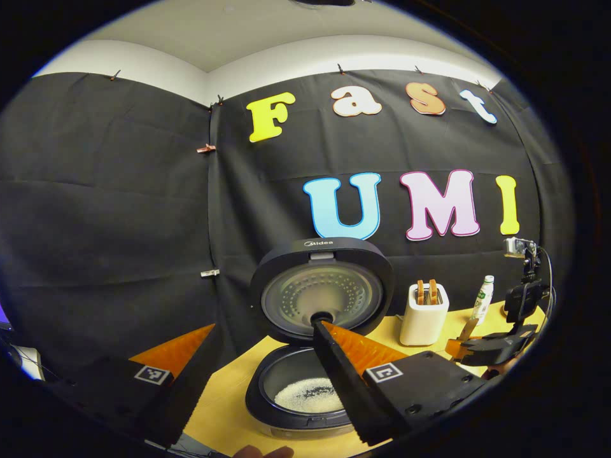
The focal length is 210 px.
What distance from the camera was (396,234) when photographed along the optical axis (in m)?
0.783

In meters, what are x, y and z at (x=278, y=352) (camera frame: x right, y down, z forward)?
(-0.040, 0.274, 0.327)

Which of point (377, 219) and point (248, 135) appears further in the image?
point (248, 135)

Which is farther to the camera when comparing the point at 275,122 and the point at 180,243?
the point at 275,122

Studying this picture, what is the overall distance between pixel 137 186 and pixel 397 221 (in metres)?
1.068

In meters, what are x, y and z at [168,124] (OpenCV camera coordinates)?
(-0.660, -0.624, 0.728)

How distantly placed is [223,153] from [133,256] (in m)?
0.765

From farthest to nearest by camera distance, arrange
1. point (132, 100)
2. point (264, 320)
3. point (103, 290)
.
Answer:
1. point (132, 100)
2. point (103, 290)
3. point (264, 320)

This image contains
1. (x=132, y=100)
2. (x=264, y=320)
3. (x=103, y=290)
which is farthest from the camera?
(x=132, y=100)

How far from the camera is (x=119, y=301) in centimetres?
44.7

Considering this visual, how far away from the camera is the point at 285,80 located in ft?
2.938

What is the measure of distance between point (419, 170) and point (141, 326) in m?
1.336

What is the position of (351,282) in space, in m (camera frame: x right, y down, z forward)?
(0.077, 0.098, 0.317)

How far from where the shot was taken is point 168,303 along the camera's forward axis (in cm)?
64.8

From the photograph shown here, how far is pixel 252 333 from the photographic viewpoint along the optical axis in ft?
3.011

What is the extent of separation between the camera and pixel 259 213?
90.8 cm

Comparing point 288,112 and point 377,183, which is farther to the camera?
point 288,112

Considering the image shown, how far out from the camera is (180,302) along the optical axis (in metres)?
0.703

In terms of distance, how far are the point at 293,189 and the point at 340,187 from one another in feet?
0.684

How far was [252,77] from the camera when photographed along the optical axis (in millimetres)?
985

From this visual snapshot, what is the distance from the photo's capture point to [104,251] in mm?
429

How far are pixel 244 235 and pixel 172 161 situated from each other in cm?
54.9

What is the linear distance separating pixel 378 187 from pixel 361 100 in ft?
1.725
